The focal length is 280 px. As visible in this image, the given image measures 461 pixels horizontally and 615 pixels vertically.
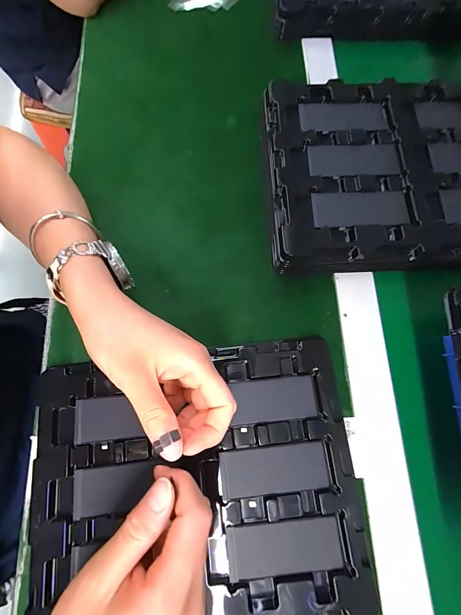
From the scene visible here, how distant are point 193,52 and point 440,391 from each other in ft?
1.89

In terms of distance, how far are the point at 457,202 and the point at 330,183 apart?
126mm

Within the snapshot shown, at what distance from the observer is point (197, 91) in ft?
1.58

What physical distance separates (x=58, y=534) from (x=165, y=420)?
0.547 ft

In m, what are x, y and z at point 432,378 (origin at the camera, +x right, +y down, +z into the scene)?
(0.222, 0.078, 0.312)

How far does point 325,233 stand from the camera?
0.895 feet

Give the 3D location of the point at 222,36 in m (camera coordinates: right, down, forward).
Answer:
(-0.012, -0.412, 0.432)

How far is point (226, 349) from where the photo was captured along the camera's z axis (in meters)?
0.28

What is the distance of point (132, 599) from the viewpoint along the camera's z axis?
0.14 m

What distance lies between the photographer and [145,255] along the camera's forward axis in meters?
0.31

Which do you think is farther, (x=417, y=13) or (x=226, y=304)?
(x=417, y=13)

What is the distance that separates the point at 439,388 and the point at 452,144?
26.0cm

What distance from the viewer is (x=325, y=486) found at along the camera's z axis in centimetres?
24.4

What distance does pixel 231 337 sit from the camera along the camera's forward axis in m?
0.28

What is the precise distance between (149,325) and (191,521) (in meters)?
0.12

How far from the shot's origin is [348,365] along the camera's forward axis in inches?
10.88

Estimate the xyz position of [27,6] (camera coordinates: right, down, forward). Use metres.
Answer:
(-0.331, -0.491, 0.462)

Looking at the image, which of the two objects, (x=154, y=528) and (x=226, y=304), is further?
(x=226, y=304)

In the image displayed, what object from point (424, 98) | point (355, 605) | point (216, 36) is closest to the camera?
point (355, 605)

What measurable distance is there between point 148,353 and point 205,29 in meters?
0.49

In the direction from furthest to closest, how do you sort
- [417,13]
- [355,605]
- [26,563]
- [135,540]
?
[417,13] → [26,563] → [355,605] → [135,540]

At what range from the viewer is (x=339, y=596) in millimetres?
219

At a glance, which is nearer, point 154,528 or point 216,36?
point 154,528
